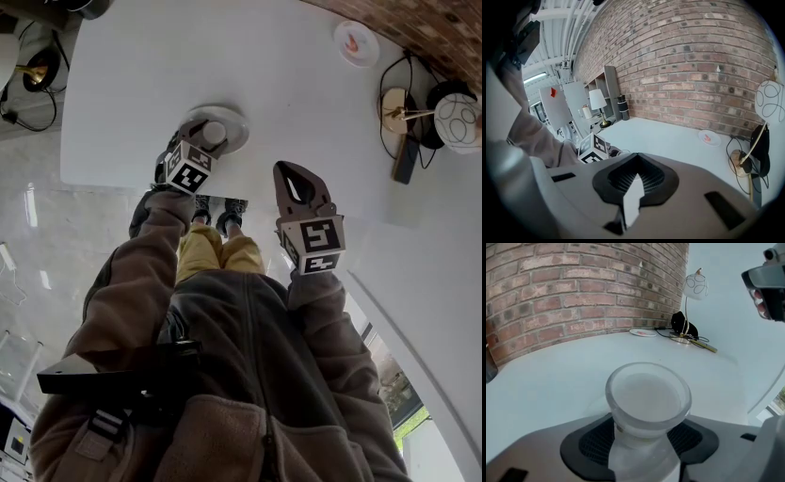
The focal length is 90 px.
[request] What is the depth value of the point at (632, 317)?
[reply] 51.4 cm.
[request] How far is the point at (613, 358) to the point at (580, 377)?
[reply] 10.6 cm.
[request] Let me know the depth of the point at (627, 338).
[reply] 42.2 cm.
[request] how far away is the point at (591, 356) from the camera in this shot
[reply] 26.3 cm.
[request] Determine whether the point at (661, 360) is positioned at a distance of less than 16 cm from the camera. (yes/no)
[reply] No.
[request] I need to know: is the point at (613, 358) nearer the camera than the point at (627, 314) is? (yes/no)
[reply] Yes.
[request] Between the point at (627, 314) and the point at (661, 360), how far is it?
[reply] 36.1 cm.
